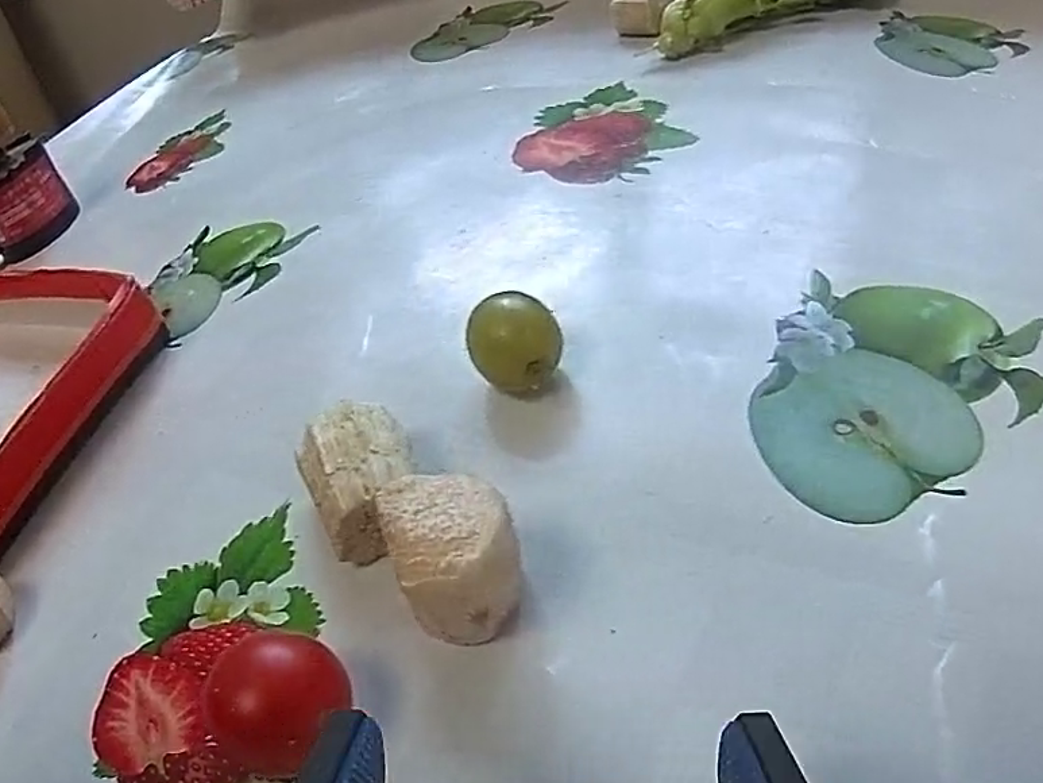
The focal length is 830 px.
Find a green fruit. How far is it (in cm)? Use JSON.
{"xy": [512, 339], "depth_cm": 21.3}
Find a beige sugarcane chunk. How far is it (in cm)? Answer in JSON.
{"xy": [452, 533], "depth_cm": 16.6}
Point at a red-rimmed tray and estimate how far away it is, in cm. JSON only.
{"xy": [122, 332], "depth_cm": 26.6}
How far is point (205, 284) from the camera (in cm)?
31.2
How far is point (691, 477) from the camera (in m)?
0.200
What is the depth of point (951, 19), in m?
0.344
